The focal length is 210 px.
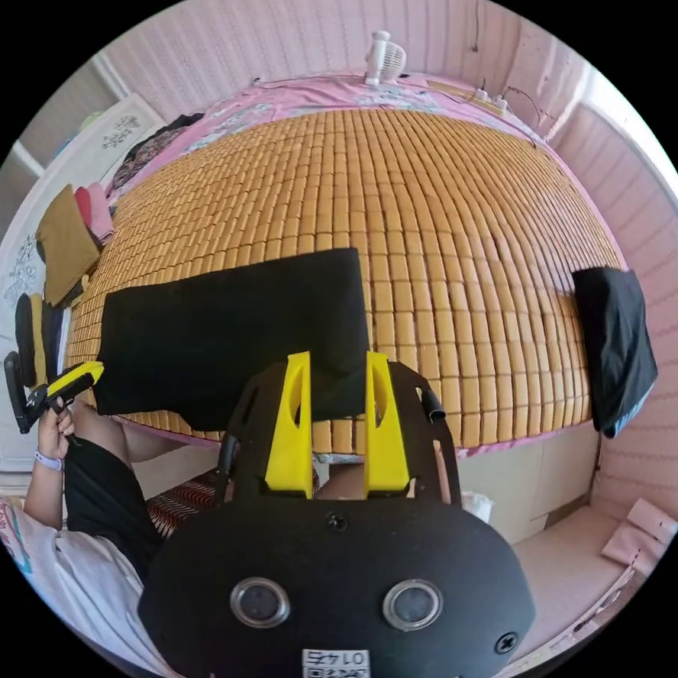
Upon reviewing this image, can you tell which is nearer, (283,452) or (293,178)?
(283,452)

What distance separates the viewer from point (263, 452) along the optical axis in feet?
0.209

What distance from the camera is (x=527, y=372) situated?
0.211m

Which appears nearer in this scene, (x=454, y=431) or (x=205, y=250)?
(x=454, y=431)

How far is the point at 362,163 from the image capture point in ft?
1.085

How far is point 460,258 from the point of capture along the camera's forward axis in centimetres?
25.9

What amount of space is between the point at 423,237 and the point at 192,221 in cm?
43.5

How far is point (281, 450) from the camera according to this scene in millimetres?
65

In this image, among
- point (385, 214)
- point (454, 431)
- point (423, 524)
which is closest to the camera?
point (423, 524)

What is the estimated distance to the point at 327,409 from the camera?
0.733 feet

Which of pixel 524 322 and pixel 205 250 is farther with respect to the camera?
pixel 205 250

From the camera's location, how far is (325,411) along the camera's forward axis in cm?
22.4

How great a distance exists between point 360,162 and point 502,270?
31.8cm

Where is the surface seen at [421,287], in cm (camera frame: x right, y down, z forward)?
(10.3, -6.5, 25.3)

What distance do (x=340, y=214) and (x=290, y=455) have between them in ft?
1.069

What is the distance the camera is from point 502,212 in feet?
0.906

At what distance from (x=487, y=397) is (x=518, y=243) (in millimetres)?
255

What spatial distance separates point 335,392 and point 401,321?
0.366ft

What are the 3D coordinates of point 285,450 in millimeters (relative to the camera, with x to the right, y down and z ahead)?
(-18, 37, 65)

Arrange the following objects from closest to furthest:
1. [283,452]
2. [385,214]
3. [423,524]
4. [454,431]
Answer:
[423,524], [283,452], [454,431], [385,214]

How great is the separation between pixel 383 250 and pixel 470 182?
0.862ft

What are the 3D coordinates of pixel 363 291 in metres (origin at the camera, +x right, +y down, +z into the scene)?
(0.030, -0.059, 0.260)

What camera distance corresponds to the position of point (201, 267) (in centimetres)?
30.3
